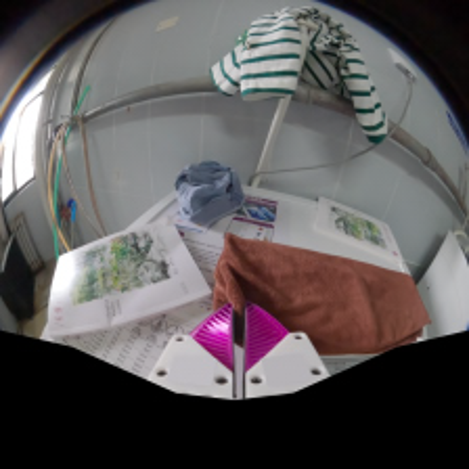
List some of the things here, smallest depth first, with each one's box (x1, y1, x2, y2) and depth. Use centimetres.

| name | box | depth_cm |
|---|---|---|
| white book | [48, 222, 211, 337] | 21.4 |
| blue cloth | [176, 161, 245, 226] | 34.1 |
| white book | [314, 197, 402, 264] | 35.0 |

